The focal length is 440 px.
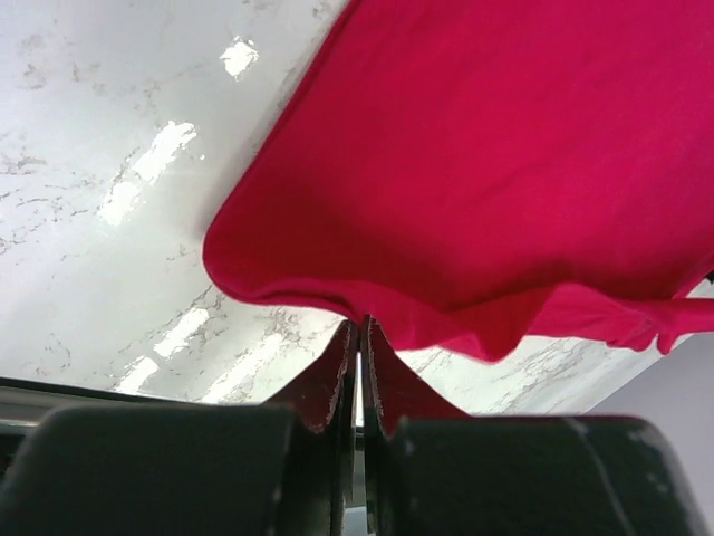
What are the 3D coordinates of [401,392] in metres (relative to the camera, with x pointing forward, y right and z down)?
(0.082, 0.007, 0.023)

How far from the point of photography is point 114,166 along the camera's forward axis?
0.502ft

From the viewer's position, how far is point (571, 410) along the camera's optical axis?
0.762 metres

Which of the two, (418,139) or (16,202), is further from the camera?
(418,139)

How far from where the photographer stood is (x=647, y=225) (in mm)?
348

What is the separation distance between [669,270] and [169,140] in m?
0.453

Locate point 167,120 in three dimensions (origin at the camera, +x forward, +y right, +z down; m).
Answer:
(0.150, -0.068, -0.052)

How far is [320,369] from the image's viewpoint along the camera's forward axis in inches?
3.75

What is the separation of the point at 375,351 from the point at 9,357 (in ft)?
0.583

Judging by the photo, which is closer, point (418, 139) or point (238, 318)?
point (418, 139)

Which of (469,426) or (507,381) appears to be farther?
(507,381)

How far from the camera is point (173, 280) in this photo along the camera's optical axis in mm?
198

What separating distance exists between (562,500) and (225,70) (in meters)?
0.157

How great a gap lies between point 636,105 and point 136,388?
12.76 inches

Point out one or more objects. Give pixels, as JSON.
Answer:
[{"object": "hem", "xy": [336, 299]}]

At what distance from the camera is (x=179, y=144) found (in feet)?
0.517

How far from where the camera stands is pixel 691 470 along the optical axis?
29.44 inches

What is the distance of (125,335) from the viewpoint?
0.208 m
